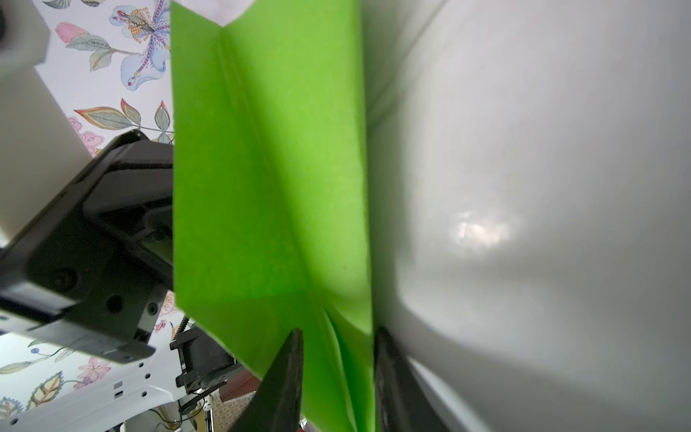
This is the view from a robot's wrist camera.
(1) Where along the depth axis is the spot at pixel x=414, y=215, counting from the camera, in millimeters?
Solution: 61 millimeters
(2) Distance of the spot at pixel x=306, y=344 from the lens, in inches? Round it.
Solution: 4 inches
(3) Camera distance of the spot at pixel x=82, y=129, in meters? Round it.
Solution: 0.48 meters
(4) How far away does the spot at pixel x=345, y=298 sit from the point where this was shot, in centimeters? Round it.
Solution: 8 centimeters
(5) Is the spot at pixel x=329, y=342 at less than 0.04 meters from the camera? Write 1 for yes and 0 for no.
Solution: 0
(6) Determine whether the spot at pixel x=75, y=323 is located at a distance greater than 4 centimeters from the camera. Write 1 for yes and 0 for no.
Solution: 1
